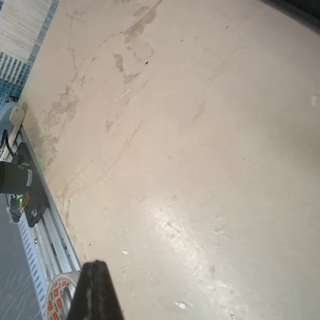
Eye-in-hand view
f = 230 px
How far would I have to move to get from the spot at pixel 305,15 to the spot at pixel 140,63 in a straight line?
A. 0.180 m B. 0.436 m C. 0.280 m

A. 0.180 m

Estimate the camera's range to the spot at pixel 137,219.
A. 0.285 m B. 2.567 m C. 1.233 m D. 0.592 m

A. 0.285 m

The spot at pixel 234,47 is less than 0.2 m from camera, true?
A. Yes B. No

B. No

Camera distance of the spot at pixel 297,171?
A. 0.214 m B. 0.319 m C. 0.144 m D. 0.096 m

A. 0.214 m

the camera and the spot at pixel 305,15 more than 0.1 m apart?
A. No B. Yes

B. Yes

